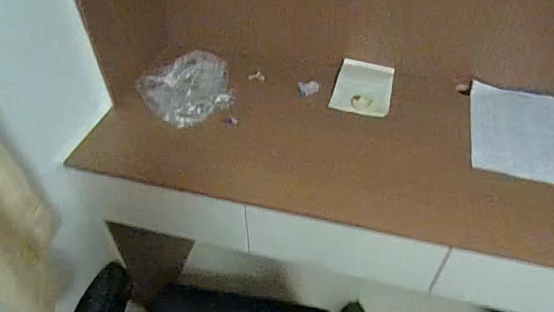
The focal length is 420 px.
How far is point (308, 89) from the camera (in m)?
1.013
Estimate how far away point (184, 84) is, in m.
0.954
